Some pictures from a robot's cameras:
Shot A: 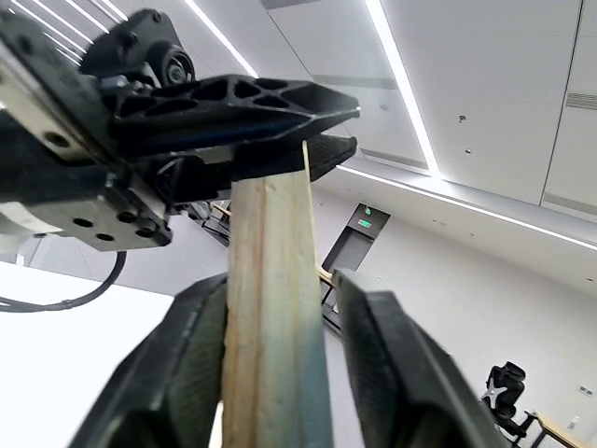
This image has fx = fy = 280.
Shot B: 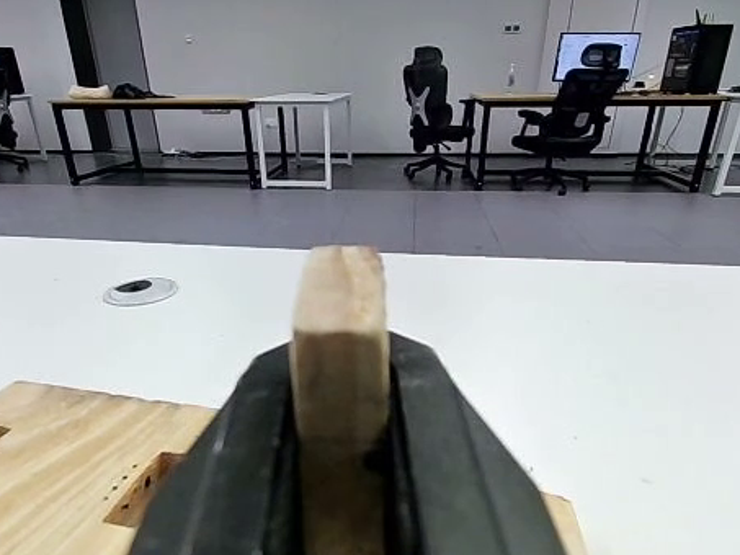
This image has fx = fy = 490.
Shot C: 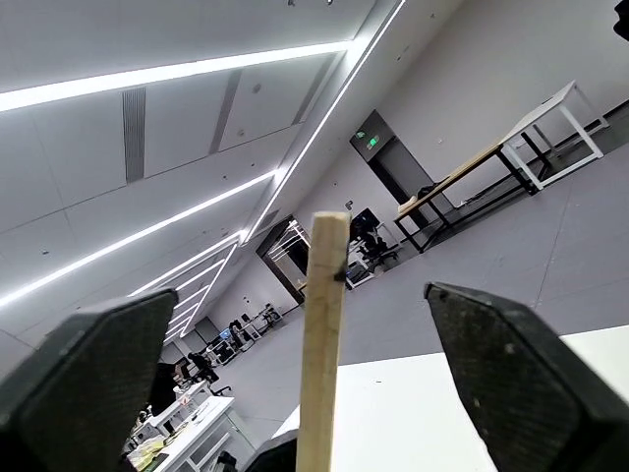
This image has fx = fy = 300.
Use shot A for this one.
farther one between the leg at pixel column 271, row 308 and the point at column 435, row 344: leg at pixel column 271, row 308
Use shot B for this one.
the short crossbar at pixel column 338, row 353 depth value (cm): 6.3
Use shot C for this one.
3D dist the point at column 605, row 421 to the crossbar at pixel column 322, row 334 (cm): 6.0
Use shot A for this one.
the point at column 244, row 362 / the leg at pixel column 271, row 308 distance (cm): 1.7
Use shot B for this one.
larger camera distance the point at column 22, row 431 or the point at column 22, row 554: point at column 22, row 431
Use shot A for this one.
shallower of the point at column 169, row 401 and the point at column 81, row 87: point at column 169, row 401
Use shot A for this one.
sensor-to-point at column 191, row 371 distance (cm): 6.1
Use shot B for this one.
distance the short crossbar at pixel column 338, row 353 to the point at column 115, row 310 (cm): 31.3
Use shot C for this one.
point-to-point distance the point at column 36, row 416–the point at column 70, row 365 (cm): 0.9
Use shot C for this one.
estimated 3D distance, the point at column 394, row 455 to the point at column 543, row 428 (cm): 44.8
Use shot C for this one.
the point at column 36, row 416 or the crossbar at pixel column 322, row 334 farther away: crossbar at pixel column 322, row 334
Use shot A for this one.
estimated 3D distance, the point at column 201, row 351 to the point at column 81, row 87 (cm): 8.7
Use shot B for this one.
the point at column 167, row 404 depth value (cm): 18.9
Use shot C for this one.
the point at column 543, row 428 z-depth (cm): 5.6
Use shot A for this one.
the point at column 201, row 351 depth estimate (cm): 6.6
